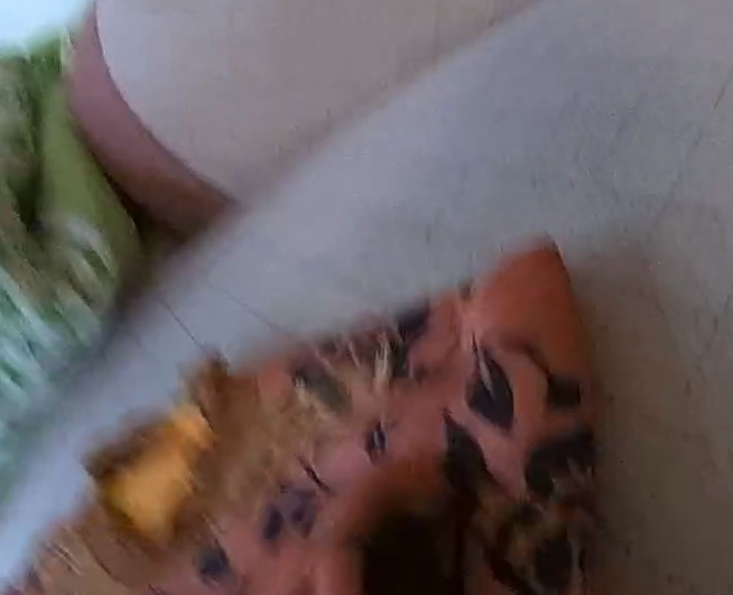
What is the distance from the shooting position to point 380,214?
0.334 metres

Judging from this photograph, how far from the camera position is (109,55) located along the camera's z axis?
0.496 metres

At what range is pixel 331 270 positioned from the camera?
33.5 cm

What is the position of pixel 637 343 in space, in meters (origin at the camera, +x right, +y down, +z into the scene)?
(0.077, 0.011, 0.187)

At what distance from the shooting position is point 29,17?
0.727 metres

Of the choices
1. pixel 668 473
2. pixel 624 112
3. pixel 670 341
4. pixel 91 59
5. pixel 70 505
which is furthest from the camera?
pixel 91 59

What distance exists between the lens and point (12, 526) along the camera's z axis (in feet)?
1.672

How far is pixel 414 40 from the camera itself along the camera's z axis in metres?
0.422

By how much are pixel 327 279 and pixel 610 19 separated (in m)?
0.186

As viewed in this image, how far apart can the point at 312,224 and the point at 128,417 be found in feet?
0.570

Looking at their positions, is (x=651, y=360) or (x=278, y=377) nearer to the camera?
(x=651, y=360)

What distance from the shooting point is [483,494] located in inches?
5.84

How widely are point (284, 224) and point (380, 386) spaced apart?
0.204 m

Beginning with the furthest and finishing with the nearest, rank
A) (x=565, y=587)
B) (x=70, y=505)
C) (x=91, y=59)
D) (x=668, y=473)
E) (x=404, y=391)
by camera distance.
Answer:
(x=91, y=59)
(x=70, y=505)
(x=404, y=391)
(x=668, y=473)
(x=565, y=587)

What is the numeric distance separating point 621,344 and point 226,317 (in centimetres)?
25.5

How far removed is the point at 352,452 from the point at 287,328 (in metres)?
0.132

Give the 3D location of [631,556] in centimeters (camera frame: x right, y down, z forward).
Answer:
(6.4, 6.2, 15.1)

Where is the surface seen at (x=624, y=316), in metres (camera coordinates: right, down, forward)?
(0.076, 0.004, 0.196)

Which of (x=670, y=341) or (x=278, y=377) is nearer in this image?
(x=670, y=341)

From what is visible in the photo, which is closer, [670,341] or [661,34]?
[670,341]

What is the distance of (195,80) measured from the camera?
47.4 cm

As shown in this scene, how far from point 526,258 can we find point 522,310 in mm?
23

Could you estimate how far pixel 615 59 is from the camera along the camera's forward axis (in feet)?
0.910
